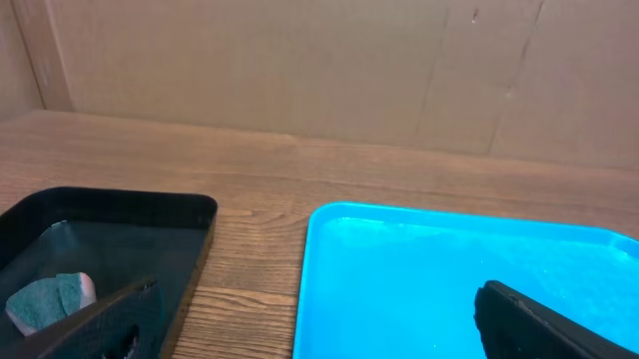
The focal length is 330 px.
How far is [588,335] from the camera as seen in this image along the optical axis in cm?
6.2

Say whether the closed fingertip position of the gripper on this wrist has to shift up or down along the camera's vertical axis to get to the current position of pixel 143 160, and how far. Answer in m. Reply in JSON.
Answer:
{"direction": "up", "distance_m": 0.065}

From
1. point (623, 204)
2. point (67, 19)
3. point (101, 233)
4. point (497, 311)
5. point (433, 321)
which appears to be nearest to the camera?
point (497, 311)

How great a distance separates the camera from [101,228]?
0.340 m

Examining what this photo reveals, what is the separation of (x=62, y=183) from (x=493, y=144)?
699 mm

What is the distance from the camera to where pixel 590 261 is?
0.374m

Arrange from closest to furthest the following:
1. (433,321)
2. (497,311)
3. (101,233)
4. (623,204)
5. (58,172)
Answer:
(497,311), (433,321), (101,233), (58,172), (623,204)

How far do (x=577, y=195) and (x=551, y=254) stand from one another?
0.204 metres

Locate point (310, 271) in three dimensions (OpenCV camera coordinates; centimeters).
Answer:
(-1.1, 8.9, 31.6)

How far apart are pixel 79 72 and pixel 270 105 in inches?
14.08

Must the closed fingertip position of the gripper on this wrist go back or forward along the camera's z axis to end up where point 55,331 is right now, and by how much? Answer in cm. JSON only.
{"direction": "back", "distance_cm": 3.2}

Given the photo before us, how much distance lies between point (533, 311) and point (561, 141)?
683mm

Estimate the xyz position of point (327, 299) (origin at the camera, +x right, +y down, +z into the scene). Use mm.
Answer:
(6, 108, 293)

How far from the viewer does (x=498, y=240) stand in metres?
0.391

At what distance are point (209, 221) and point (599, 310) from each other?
0.401 metres

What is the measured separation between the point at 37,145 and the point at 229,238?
1.257 feet

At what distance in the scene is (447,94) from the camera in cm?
57.7

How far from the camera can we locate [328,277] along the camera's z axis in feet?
1.038

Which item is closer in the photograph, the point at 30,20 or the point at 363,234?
the point at 363,234

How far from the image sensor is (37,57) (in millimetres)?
586

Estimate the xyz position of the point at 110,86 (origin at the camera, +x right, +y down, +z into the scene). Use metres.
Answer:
(-0.394, -0.177, 0.602)

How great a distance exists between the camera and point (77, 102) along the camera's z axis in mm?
621

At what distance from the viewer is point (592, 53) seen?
1.746 feet

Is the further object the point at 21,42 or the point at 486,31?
the point at 21,42

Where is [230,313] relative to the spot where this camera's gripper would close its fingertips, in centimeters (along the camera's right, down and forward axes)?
(-7.6, 7.9, 17.9)

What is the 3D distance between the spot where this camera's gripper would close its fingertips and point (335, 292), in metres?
0.219

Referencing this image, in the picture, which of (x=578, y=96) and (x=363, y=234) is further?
(x=578, y=96)
